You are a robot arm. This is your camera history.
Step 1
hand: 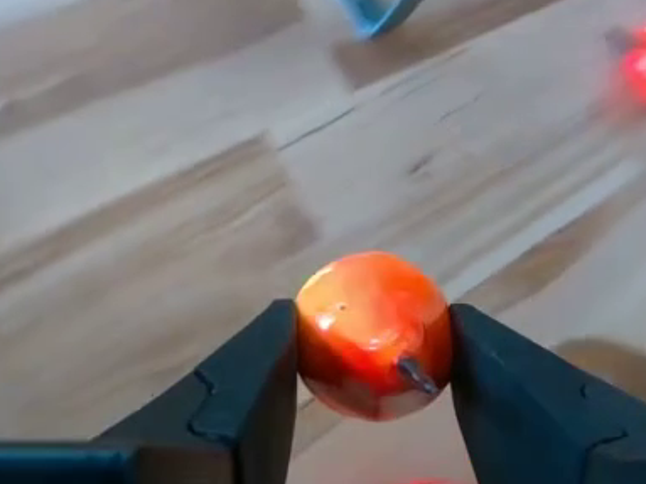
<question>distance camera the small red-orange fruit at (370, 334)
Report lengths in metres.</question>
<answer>0.090</answer>
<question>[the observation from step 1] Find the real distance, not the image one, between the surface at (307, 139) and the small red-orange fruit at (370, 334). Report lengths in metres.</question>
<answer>0.121</answer>
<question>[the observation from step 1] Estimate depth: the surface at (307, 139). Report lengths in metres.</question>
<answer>0.198</answer>
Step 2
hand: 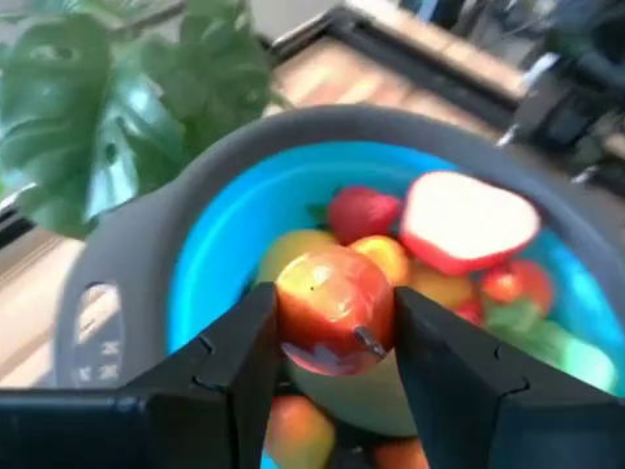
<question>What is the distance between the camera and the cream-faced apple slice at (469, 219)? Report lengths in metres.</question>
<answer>0.190</answer>
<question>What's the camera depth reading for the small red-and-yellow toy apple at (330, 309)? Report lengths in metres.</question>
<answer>0.093</answer>
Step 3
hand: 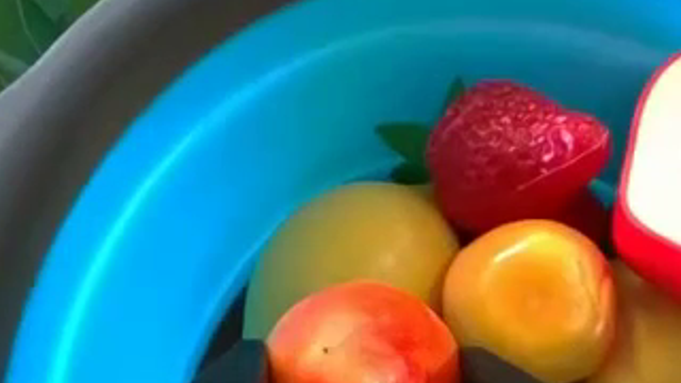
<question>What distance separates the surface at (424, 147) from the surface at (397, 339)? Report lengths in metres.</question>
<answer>0.062</answer>
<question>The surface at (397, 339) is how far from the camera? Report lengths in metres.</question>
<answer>0.096</answer>
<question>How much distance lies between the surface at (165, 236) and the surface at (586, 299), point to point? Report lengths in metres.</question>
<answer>0.074</answer>
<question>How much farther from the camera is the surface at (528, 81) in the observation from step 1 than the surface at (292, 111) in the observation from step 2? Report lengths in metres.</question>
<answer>0.037</answer>
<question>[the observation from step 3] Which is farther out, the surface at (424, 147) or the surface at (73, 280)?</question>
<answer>surface at (424, 147)</answer>
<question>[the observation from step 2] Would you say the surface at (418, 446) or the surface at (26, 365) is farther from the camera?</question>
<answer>surface at (26, 365)</answer>
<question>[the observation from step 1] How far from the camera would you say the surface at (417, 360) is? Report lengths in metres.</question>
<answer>0.089</answer>
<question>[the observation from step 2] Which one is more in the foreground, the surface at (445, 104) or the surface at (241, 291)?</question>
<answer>surface at (241, 291)</answer>
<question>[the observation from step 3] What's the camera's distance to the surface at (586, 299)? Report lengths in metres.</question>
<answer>0.118</answer>
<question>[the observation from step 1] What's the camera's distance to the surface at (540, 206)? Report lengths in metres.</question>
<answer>0.227</answer>
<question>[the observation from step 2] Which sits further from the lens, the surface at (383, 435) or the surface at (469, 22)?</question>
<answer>surface at (469, 22)</answer>
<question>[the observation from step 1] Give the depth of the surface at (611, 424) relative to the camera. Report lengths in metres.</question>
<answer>0.061</answer>
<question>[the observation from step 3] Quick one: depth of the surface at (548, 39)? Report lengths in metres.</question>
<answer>0.151</answer>
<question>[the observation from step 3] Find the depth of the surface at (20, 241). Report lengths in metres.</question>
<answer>0.094</answer>
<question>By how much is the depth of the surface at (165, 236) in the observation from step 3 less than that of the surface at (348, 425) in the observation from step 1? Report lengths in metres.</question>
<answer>0.064</answer>
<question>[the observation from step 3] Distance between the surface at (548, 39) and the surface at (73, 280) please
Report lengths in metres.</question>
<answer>0.107</answer>
